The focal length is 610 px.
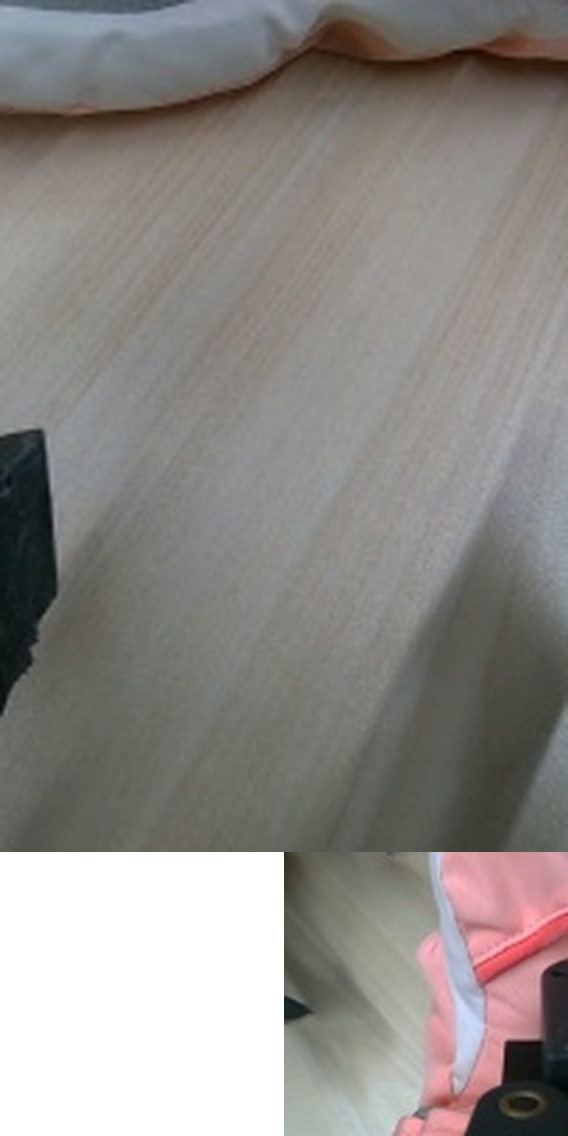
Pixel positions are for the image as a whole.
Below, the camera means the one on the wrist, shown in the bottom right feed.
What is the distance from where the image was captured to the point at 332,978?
0.259m

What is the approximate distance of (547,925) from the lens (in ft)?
0.309

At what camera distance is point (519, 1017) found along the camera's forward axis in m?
0.098

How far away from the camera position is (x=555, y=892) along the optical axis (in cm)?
9.4

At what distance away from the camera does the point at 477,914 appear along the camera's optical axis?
0.324 ft

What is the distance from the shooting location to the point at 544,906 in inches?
3.75

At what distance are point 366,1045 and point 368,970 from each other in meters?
0.032

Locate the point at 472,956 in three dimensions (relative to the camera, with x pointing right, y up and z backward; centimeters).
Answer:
(0.8, 0.6, -10.1)

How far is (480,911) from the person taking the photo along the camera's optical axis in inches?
3.88

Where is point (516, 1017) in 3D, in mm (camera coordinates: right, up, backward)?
(15, -4, -98)

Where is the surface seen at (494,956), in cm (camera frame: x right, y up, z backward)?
(1.1, 0.6, -9.8)

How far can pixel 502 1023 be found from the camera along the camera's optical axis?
3.89 inches

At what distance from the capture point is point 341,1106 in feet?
0.771
